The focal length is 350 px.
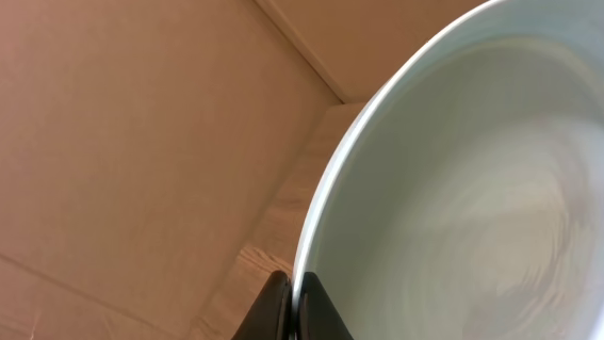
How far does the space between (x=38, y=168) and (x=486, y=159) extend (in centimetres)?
62.7

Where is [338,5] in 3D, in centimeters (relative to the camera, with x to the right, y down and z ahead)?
(6.1, -27.9, 58.6)

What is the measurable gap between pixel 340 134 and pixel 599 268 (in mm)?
615

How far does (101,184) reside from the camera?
1.902ft

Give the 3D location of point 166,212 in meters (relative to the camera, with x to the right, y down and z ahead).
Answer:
(-0.255, 0.080, 0.645)

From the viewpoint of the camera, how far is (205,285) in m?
0.696

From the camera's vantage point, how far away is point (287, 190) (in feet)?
2.479

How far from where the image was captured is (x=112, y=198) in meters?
0.591

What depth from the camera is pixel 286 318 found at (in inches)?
2.95

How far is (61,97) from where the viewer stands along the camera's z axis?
1.769 ft

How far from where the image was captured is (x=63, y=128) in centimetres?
54.3

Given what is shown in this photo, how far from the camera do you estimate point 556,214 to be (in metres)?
0.130

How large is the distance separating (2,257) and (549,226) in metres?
0.671

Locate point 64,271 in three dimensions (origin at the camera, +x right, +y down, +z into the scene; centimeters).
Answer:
(-39.0, 16.6, 55.5)

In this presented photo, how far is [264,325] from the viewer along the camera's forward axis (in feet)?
0.212

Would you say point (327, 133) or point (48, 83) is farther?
point (327, 133)

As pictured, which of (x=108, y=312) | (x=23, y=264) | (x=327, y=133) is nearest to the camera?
(x=23, y=264)

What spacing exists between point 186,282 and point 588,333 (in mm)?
650

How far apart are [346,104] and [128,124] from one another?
1.522 ft

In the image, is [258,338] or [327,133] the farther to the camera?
[327,133]

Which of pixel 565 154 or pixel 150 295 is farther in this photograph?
pixel 150 295

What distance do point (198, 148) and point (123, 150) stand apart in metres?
0.136

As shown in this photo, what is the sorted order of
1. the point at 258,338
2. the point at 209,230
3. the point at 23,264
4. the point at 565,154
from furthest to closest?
the point at 209,230 > the point at 23,264 > the point at 565,154 > the point at 258,338
